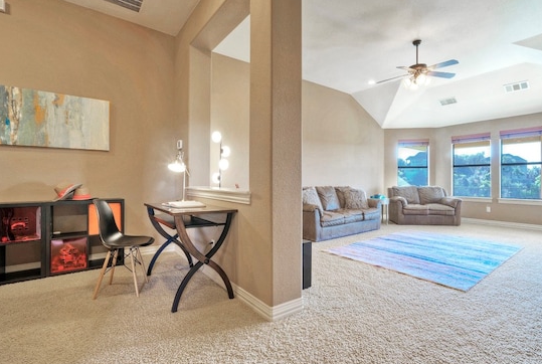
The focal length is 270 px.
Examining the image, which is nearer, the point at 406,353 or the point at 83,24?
the point at 406,353

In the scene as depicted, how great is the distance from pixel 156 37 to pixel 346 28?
258 cm

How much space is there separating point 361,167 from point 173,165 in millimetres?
4974

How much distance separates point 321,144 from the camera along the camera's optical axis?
19.4 ft

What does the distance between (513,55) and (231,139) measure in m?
4.80

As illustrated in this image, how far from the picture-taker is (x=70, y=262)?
302cm

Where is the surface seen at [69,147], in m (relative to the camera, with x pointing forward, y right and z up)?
(3.20, -2.28, 0.39)

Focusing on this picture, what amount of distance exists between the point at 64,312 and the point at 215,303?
1.11 metres

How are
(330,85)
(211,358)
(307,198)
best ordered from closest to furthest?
(211,358) → (307,198) → (330,85)

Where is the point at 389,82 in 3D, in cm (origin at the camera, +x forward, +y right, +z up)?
(564, 253, 210)

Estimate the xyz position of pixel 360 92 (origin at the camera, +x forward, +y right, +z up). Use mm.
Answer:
(6279, 2121, 2117)

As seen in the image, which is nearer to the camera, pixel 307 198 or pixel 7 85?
pixel 7 85

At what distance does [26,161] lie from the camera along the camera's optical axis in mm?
3019

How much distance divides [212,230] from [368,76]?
4497 mm

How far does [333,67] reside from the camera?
4.97 m

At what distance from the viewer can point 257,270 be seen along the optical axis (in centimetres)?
208

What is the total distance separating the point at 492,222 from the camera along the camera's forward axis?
6010mm

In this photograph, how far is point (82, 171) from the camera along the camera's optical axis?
3.30m

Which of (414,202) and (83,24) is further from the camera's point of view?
(414,202)

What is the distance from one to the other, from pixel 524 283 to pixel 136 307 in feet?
11.9

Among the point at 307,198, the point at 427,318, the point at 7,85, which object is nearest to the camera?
the point at 427,318

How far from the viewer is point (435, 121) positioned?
6.71 meters

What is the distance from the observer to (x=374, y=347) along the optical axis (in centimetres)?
160
